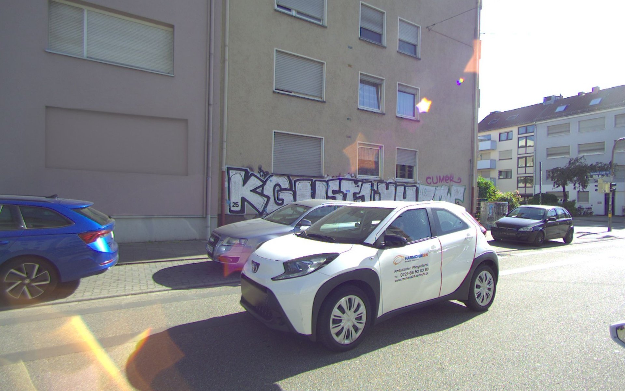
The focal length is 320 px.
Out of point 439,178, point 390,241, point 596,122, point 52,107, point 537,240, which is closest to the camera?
point 390,241

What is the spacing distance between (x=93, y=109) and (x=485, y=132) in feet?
178

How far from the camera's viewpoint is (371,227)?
5445 mm

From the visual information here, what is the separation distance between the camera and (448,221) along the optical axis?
4.22 m

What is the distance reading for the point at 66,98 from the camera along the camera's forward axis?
8.20 metres

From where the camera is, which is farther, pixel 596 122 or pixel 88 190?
pixel 596 122

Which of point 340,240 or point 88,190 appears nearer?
point 340,240

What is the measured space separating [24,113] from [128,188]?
2778 millimetres

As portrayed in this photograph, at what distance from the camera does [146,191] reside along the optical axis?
30.1 ft

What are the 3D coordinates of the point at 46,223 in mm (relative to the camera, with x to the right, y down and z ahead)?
(-3938, 355, 4707)

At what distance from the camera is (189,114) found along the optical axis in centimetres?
974

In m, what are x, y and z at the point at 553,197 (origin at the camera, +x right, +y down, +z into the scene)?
(29.16, -0.07, 39.21)

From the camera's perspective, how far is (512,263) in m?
7.86

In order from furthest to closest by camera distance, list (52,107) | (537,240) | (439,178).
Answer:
(439,178), (537,240), (52,107)

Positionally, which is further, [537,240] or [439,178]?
[439,178]

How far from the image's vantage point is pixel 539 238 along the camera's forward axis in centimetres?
1317

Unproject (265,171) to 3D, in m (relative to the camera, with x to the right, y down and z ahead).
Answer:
(-1.71, -0.88, 11.00)

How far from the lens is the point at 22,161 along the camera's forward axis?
782 cm

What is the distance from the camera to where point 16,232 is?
14.8 ft

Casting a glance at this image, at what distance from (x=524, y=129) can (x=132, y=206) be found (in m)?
53.5

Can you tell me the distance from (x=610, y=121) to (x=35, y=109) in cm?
5116

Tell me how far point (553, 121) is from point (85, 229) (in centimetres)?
5213

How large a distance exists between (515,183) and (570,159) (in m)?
11.0
